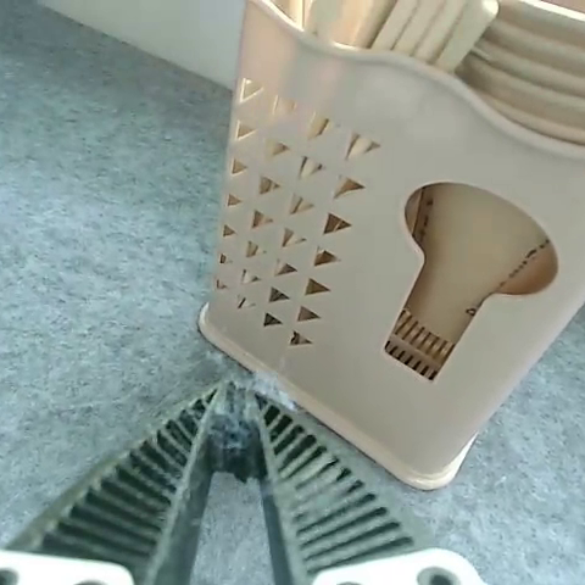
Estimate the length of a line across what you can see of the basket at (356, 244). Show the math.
True span ~ 13.4 cm
Edge pixels: (223, 191), (557, 333)
Span in pixels = sqrt((557 - 223)**2 + (333 - 191)**2) = 363 px
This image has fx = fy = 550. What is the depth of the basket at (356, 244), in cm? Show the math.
Distance from the camera = focal length * true span / span in pixels = 550 * 13.4 / 363 = 20.3 cm
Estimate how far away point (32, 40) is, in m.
0.505
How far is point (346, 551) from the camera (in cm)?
8.1
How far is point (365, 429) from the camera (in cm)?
24.4
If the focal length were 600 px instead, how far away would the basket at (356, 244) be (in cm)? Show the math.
Distance from the camera = focal length * true span / span in pixels = 600 * 13.4 / 363 = 22.1 cm
